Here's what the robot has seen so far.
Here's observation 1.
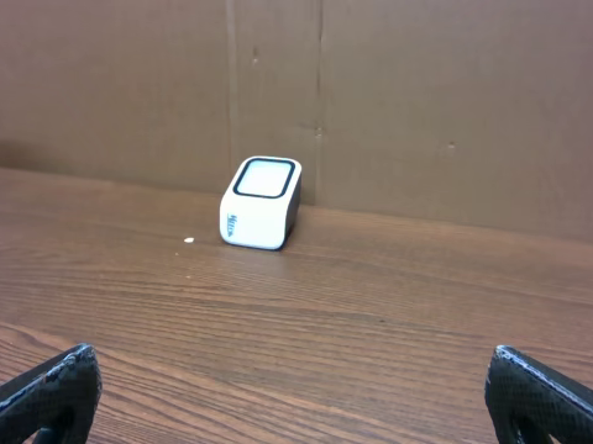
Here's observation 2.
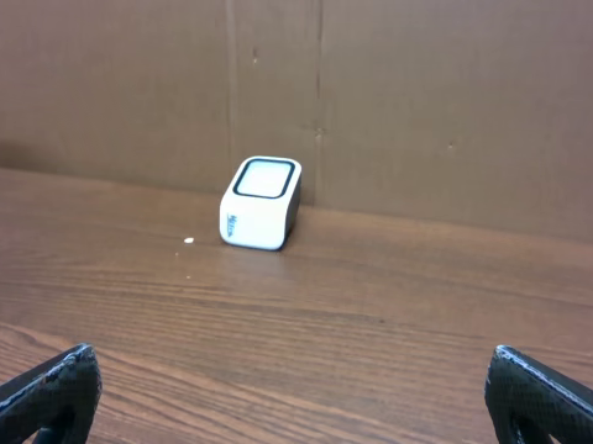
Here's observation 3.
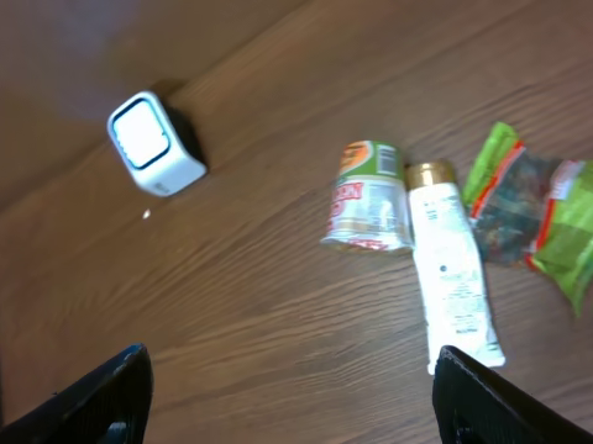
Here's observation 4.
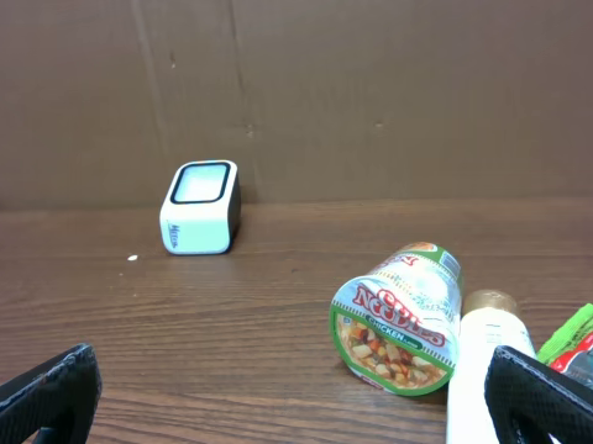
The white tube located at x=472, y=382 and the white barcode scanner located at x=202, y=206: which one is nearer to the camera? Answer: the white tube
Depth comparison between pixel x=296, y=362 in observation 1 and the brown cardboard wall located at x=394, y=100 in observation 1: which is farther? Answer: the brown cardboard wall located at x=394, y=100 in observation 1
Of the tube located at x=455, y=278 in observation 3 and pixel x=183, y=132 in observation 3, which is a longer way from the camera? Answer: pixel x=183, y=132 in observation 3
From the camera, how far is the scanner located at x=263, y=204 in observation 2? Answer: about 50.6 centimeters
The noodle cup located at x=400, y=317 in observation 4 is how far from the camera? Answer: about 27.4 centimeters
